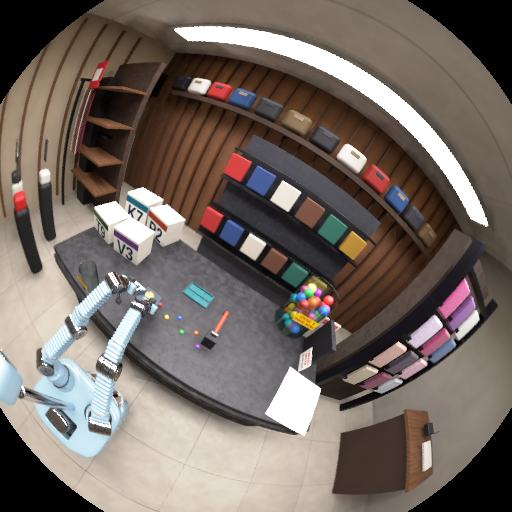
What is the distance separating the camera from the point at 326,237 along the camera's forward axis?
1772mm

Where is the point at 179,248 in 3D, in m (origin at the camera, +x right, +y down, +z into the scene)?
(-0.638, -0.063, 1.403)

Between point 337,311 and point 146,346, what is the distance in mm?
3080

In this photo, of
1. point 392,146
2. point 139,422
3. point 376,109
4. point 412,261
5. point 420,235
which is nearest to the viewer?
point 139,422

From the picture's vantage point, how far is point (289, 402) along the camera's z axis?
2.713ft

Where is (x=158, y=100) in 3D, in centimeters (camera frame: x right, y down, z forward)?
(-175.3, -279.6, 200.7)

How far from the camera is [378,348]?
0.976m

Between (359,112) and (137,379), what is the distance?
12.534 feet

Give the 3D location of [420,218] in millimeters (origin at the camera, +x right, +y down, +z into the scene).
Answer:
(2211, -504, 1651)

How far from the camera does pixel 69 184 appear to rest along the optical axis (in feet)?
5.498

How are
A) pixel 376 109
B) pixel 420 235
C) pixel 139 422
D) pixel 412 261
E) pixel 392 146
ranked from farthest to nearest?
pixel 412 261 > pixel 420 235 > pixel 392 146 > pixel 376 109 > pixel 139 422

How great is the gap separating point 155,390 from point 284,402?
105.7cm

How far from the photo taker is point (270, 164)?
1824 millimetres

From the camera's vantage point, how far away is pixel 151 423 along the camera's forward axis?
78.0 cm

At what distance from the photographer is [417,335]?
82.2 cm

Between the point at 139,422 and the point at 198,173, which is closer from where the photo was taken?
the point at 139,422

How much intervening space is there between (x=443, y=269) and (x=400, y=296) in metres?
0.439

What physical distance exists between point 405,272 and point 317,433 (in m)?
2.723

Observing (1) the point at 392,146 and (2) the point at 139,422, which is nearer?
(2) the point at 139,422

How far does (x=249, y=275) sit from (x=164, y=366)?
1.894 metres

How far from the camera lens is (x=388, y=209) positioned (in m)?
1.819

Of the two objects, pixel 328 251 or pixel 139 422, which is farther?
pixel 328 251

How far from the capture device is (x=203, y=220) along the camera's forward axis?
2080 millimetres
